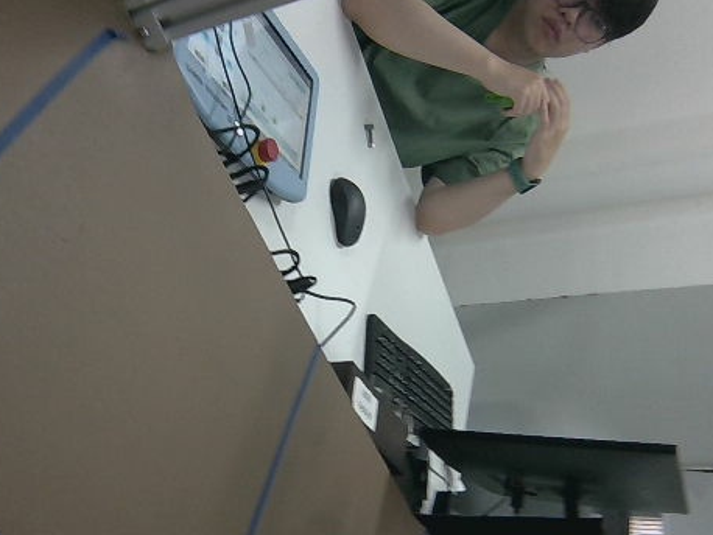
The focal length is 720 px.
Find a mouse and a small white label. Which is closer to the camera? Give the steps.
Mouse: pixel (346, 196), depth: about 102.9 cm
Small white label: pixel (363, 402), depth: about 85.0 cm
Compare the depths: 85.0 < 102.9
Answer: small white label
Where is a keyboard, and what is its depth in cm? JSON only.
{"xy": [397, 370], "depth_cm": 111.5}
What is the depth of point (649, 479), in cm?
98.4
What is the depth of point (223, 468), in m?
0.592
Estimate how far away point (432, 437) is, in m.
0.990
